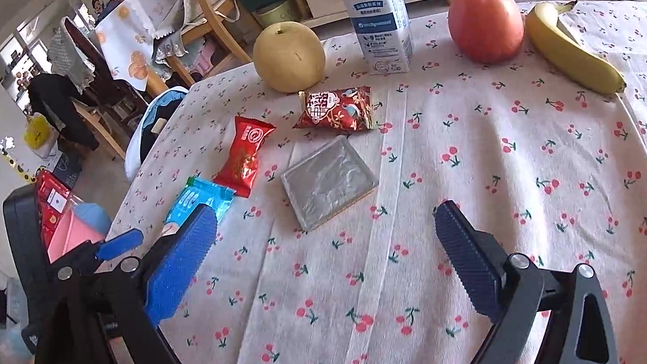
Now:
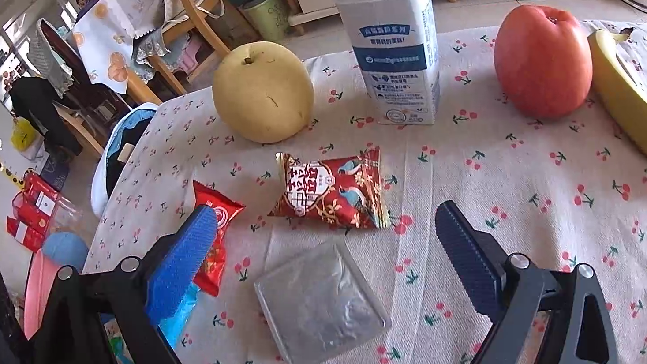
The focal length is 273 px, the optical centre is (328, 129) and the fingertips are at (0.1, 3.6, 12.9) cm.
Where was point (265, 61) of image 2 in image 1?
[293, 31]
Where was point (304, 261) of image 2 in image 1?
[318, 154]
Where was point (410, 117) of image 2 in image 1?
[391, 67]
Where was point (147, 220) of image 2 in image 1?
[187, 161]
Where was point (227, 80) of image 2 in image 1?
[266, 44]
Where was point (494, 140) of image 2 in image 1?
[450, 77]
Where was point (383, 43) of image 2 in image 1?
[368, 13]
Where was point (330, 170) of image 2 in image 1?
[336, 94]
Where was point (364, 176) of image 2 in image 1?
[359, 98]
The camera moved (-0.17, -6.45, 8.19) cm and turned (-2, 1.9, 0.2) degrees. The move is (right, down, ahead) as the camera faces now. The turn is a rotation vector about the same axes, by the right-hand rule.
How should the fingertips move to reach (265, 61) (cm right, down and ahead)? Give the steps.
Match in image 1: (293, 31)
Lens distortion: too large to triangulate
Depth by eye ≈ 19.0 cm
Right of the camera ≈ -4.6 cm
Down from the camera ≈ -5.0 cm
From the fingertips = (right, down, depth) - fingertips = (-4.6, -5.0, 19.0) - (0.1, 3.6, 12.9) = (-4.7, -8.6, 6.1) cm
Would the fingertips close on that exact spot? no
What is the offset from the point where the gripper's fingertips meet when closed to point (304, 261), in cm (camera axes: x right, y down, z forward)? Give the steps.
Match in image 1: (318, 154)
Lens distortion: too large to triangulate
Depth by eye ≈ 14.4 cm
Right of the camera ≈ -1.4 cm
Down from the camera ≈ 7.6 cm
From the fingertips = (right, down, depth) - fingertips = (-1.4, 7.6, 14.4) - (0.1, 3.6, 12.9) = (-1.5, 4.0, 1.5) cm
Would the fingertips close on that exact spot? no
